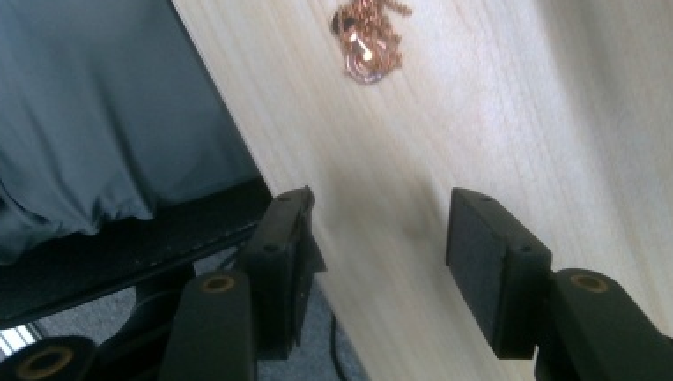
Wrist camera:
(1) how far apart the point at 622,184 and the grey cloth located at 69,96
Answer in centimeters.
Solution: 20.6 centimeters
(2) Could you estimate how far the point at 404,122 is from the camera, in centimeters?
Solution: 11.1 centimeters
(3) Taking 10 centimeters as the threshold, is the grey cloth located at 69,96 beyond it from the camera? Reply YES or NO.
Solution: YES
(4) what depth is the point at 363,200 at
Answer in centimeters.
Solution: 11.6 centimeters
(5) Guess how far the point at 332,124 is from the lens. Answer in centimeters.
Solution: 11.2 centimeters
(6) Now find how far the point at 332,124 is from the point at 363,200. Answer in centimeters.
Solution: 2.4 centimeters
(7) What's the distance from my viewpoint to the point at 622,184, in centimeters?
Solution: 11.1 centimeters
